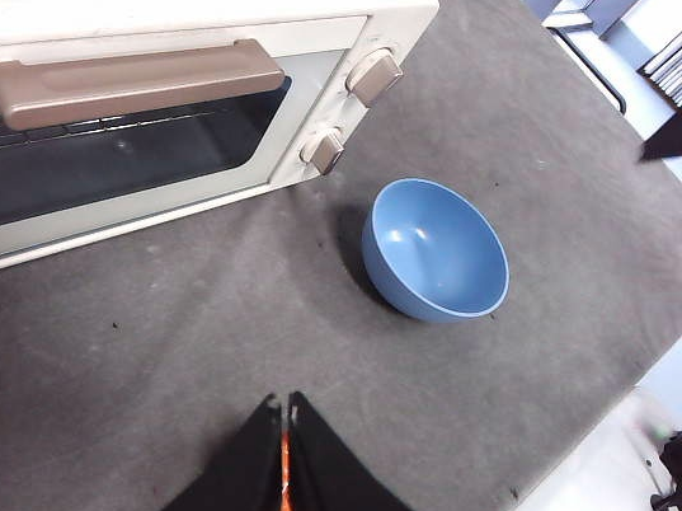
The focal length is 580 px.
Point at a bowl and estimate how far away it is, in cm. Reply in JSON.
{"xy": [434, 258], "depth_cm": 53.8}
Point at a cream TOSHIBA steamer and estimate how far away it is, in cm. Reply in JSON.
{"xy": [60, 109], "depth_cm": 22.8}
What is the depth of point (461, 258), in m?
0.528
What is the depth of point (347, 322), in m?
0.471
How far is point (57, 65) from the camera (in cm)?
23.6
